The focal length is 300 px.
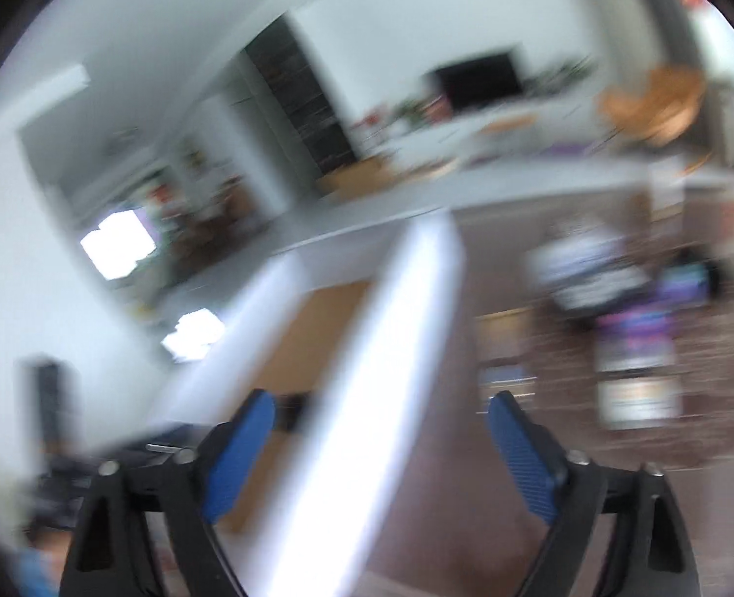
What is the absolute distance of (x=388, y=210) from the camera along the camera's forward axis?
2.351 m

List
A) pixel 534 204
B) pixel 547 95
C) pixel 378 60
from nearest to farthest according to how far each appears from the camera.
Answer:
pixel 534 204
pixel 547 95
pixel 378 60

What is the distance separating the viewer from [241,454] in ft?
0.257

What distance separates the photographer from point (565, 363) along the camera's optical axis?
225mm

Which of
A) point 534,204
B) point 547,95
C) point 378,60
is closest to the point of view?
point 534,204

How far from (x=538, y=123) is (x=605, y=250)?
2.553 metres

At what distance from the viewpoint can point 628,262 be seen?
26.5cm

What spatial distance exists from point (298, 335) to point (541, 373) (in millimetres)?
344

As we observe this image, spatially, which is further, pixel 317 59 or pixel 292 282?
pixel 317 59

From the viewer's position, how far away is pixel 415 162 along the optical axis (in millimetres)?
2789

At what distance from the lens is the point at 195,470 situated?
0.203 feet

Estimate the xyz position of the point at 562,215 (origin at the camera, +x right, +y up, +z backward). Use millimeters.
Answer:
(311, 137, -400)

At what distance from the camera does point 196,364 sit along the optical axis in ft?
1.184

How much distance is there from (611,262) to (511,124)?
2.421 metres

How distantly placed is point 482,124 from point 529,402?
2.748 m

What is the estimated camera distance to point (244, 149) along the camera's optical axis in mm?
3443

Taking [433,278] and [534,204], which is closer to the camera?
[433,278]

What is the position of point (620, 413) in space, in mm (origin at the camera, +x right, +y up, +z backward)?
(199, -89, -162)

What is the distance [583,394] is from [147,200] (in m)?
4.903

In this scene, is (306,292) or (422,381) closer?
(422,381)

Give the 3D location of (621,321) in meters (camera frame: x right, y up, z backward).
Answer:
(0.249, -0.020, -0.218)

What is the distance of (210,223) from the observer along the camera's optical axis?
380.6 centimetres

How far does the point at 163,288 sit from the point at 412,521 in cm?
436.1
